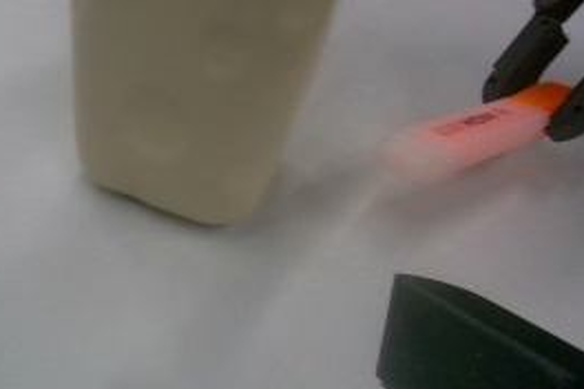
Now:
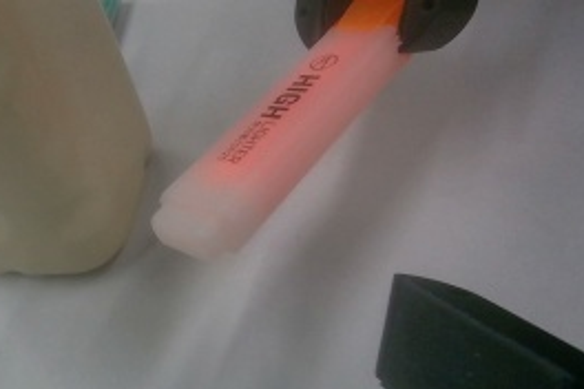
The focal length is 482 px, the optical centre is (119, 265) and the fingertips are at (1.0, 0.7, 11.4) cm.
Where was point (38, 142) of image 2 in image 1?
[278, 88]
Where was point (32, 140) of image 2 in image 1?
[276, 83]
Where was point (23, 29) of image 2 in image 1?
out of view
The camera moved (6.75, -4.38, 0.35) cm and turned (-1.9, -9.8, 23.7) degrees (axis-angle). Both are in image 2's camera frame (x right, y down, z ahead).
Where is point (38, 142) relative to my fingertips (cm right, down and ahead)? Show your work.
In image 1: (278, 88)
Lens distortion: small
Without the rotation = (278, 88) rotated by (1.9, 9.8, -23.7) degrees = (279, -12)
Parallax in x = 279 - 38 = 241 px
Pixels from centre = 279 - 119 = 160 px
Depth = (focal length · move right - pixels from centre · move ahead) / parallax = (482 · 6.75 - 160 · 0.35) / 241 = (3253.5 - 56) / 241 = 3197.5 / 241 = 13.3 cm
Right of the camera = (x - centre x) · depth / focal length = (38 - 119) · 13.3 / 482 = -2.2 cm
Down from the camera = (y - centre y) · depth / focal length = (142 - 265) · 13.3 / 482 = -3.4 cm
Offset = (right, down, depth) - fingertips = (-2.2, -3.4, 13.3) - (1.0, 0.7, 11.4) = (-3.2, -4.1, 1.9) cm
Between the fingers? no
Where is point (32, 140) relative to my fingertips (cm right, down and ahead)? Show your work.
In image 1: (276, 83)
Lens distortion: small
Without the rotation = (276, 83) rotated by (1.9, 9.8, -23.7) degrees = (275, -16)
Parallax in x = 275 - 32 = 243 px
Pixels from centre = 275 - 119 = 156 px
Depth = (focal length · move right - pixels from centre · move ahead) / parallax = (482 · 6.75 - 156 · 0.35) / 243 = (3253.5 - 54.6) / 243 = 3198.9 / 243 = 13.2 cm
Right of the camera = (x - centre x) · depth / focal length = (32 - 119) · 13.2 / 482 = -2.4 cm
Down from the camera = (y - centre y) · depth / focal length = (140 - 265) · 13.2 / 482 = -3.4 cm
Offset = (right, down, depth) - fingertips = (-2.4, -3.4, 13.2) - (1.0, 0.7, 11.4) = (-3.4, -4.1, 1.8) cm
Between the fingers? no
